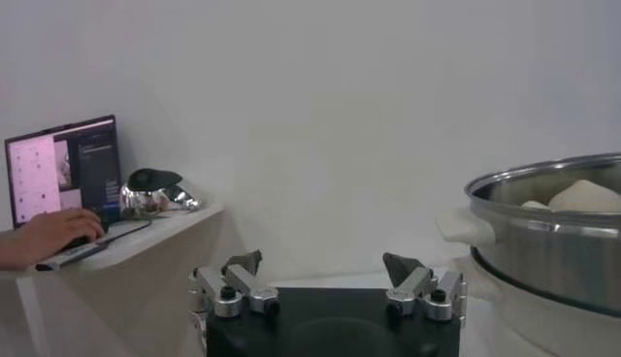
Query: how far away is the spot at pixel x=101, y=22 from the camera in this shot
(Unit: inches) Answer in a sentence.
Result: In this image, the depth of the spot at pixel x=101, y=22 is roughly 31.6 inches.
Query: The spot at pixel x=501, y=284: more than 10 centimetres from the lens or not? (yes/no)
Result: Yes.
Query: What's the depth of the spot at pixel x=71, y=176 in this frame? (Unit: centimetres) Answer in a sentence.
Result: The distance between the lens and the spot at pixel x=71, y=176 is 83.0 centimetres.
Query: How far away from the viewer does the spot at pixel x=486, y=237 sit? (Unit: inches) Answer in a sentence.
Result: The spot at pixel x=486, y=237 appears at a camera distance of 11.8 inches.
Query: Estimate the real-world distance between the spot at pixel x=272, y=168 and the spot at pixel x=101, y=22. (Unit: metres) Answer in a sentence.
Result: The estimated distance from the spot at pixel x=101, y=22 to the spot at pixel x=272, y=168 is 0.581 metres.
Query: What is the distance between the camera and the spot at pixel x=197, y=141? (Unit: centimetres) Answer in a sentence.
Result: Measured from the camera, the spot at pixel x=197, y=141 is 77.6 centimetres away.
